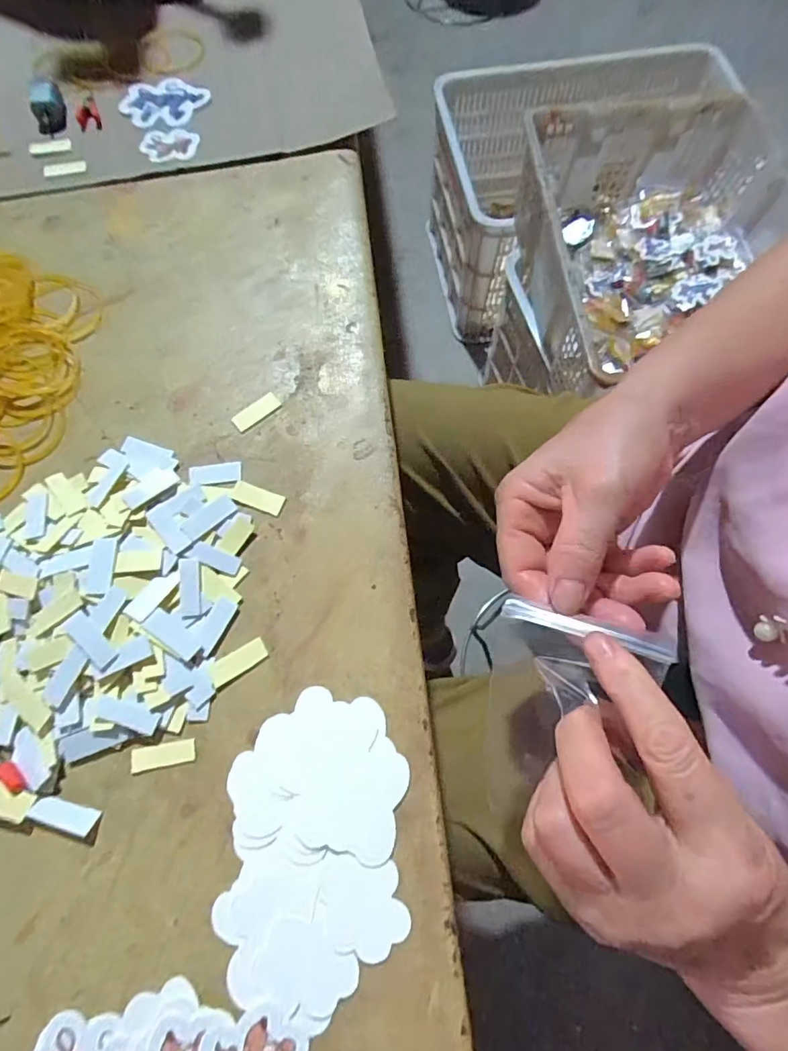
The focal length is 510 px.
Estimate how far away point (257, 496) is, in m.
0.265
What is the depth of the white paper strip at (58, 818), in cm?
21.8
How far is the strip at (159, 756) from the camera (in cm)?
22.6
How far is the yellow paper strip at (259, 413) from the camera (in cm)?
28.4
